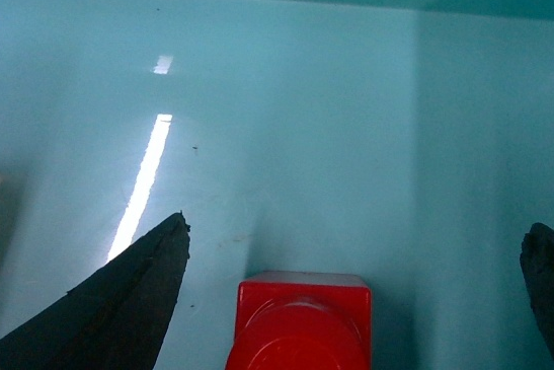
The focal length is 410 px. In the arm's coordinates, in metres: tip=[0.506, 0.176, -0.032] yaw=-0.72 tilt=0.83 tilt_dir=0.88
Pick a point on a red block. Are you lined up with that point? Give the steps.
Red block: at (303, 319)
Spot straight below the gripper: (351, 238)
Offset right in the image ≈ -0.011 m
Offset up in the image ≈ -0.018 m
Image right, in the arm's axes = (cos(yaw), sin(yaw)) = (cos(-0.72), sin(-0.72)) = (0.752, -0.659)
Image up, in the arm's axes = (-sin(yaw), cos(yaw)) = (0.659, 0.752)
Move = offset right × image right + offset up × image up = -0.011 × (0.752, -0.659) + (-0.018) × (0.659, 0.752) = (-0.020, -0.006) m
Target = tip + move = (0.506, 0.176) + (-0.020, -0.006) = (0.486, 0.170) m
Length of the move = √((-0.020)² + (-0.006)²) = 0.021 m
Lined up (within 0.02 m)? 0.021 ≥ 0.02, so no
